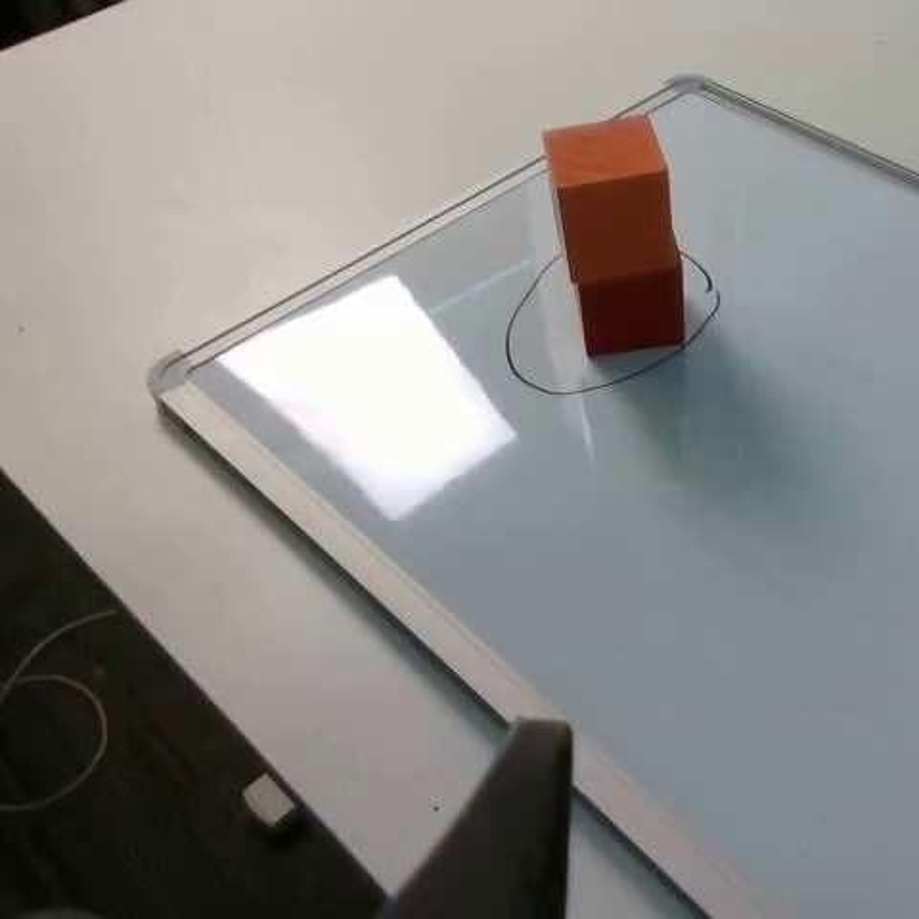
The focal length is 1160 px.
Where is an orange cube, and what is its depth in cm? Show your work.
Pixel: (609, 192)
Edges: (599, 123), (627, 274)
Apparent span = sqrt((627 - 599)^2 + (274 - 123)^2) = 154 px
Real span: about 6.8 cm
Depth = focal length * real span / apparent span = 1160 * 6.8 / 154 = 51.2 cm
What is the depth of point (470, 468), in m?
0.528
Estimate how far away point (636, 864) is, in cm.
39.2
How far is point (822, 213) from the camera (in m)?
0.654
